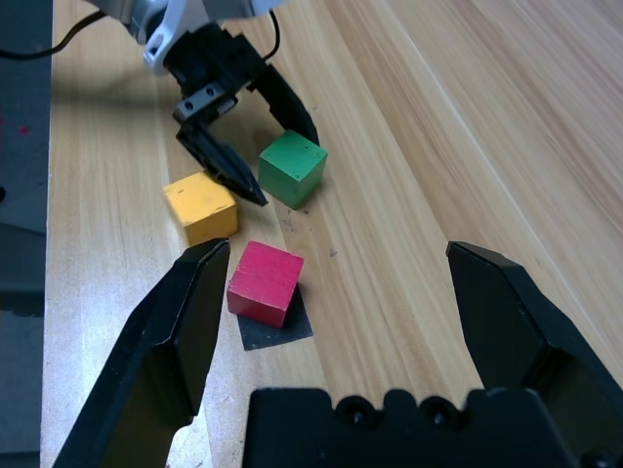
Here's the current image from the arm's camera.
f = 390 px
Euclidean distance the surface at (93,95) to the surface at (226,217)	198 mm
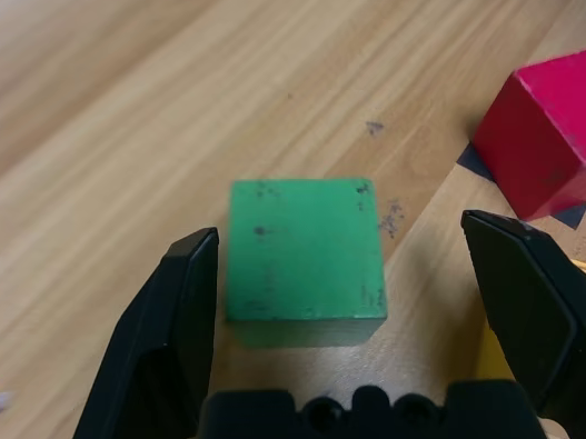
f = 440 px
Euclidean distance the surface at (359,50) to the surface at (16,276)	160 mm
